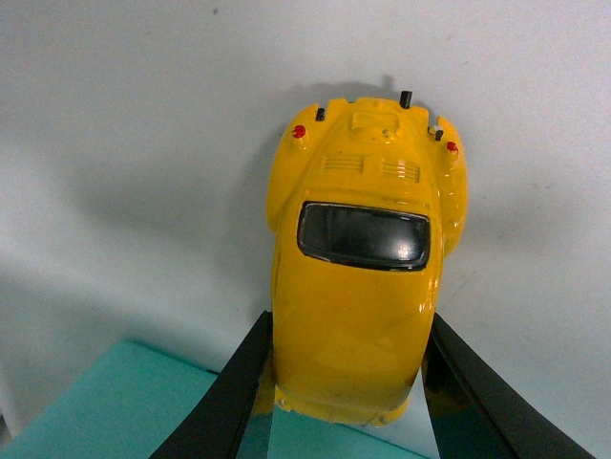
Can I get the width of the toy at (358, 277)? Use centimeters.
around 4 cm
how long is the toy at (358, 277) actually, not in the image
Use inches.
around 3 in
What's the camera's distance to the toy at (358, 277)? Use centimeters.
around 8 cm
